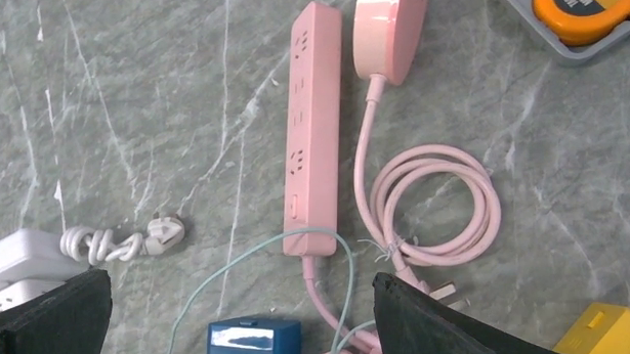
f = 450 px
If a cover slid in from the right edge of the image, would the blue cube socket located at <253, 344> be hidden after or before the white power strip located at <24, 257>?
before
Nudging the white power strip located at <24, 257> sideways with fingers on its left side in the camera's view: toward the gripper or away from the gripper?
toward the gripper
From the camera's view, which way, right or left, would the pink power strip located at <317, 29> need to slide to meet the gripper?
left
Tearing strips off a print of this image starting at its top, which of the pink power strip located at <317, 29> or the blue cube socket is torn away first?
the pink power strip
